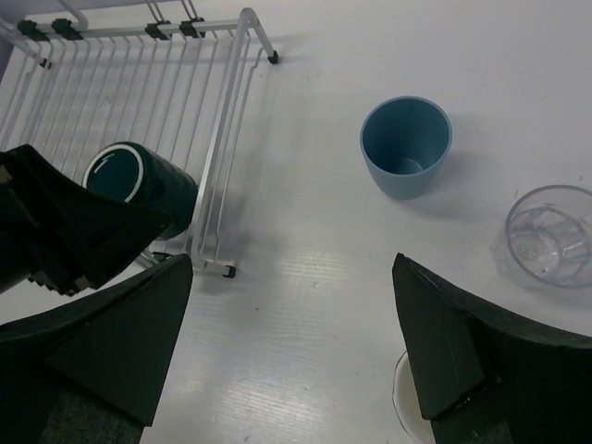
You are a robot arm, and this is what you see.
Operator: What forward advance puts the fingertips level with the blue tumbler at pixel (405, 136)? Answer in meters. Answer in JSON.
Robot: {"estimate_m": 0.226}
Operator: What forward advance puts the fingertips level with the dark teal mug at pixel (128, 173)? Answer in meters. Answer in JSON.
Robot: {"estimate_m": 0.182}
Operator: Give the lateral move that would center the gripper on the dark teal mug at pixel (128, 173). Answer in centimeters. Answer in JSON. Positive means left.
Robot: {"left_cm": 17.0}
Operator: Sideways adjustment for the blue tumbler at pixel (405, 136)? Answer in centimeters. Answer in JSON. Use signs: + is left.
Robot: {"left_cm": -10.9}
